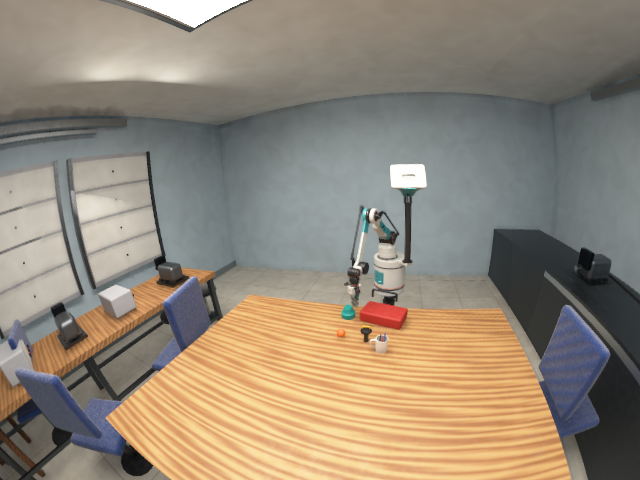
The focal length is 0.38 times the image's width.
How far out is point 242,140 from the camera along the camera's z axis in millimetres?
4464

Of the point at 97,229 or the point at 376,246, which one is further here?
the point at 376,246

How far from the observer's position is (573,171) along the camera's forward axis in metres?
2.27

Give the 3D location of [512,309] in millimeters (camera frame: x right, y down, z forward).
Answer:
(2663, 961, 2562)

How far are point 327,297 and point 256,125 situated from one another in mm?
3432

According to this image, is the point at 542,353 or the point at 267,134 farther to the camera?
the point at 267,134

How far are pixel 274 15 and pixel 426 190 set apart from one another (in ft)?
10.88

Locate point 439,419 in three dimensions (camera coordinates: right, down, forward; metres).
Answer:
(0.550, 0.826, 0.820)

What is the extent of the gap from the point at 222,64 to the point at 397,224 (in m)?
3.48

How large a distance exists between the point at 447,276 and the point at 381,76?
3402 mm

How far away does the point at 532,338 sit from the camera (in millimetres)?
1897

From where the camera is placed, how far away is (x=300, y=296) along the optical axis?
3.79 metres

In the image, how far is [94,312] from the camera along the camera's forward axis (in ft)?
5.60

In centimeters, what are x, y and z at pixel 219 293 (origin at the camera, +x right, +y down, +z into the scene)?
(-177.9, 94.7, 402.1)

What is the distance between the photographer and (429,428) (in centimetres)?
78.8

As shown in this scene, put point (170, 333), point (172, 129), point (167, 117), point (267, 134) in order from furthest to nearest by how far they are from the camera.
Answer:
point (267, 134) > point (172, 129) > point (167, 117) > point (170, 333)

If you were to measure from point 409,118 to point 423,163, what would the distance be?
2.546ft

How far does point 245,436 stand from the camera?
82.9 cm

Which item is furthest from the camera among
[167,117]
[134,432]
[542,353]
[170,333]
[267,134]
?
[267,134]

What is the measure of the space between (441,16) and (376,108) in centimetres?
239.7

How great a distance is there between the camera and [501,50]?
1.46 meters

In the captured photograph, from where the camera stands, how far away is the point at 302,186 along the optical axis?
4354 mm
